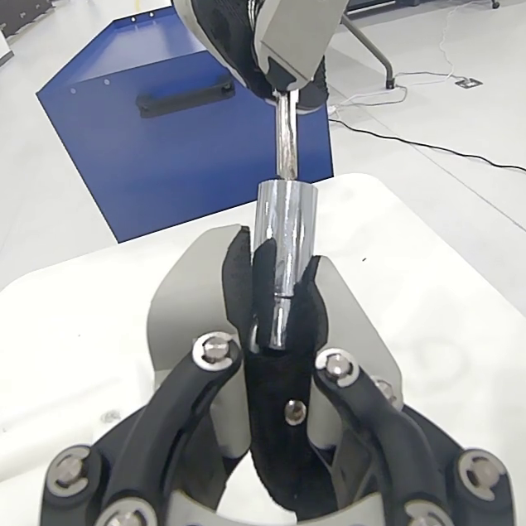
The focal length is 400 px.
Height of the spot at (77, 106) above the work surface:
18.9 cm
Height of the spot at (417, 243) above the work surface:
0.0 cm
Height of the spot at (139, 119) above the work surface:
15.4 cm
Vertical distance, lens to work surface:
32.3 cm
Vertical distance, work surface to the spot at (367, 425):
24.8 cm
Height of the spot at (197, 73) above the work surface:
19.4 cm
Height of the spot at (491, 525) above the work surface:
24.4 cm
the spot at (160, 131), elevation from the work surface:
13.0 cm
